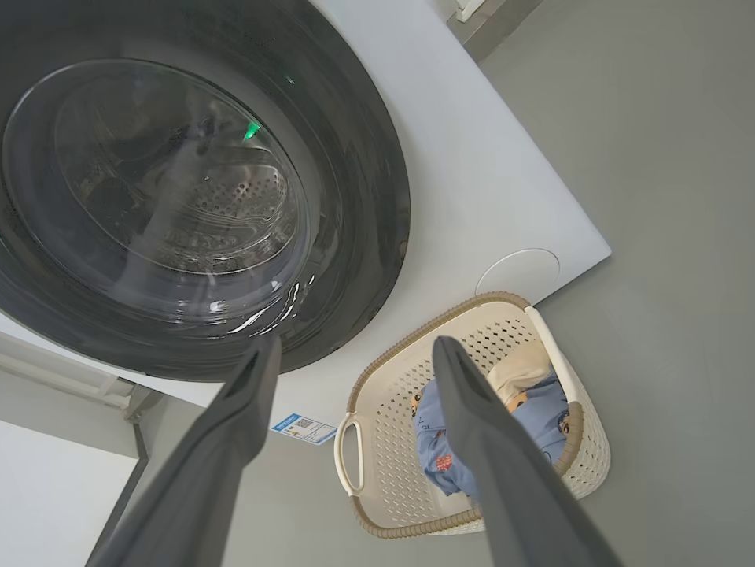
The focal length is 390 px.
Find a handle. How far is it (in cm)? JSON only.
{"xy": [350, 422], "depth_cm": 49.8}
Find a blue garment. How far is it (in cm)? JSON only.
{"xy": [543, 410], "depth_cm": 33.8}
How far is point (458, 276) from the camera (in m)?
0.459
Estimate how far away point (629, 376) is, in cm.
39.2
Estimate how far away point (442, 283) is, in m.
0.464
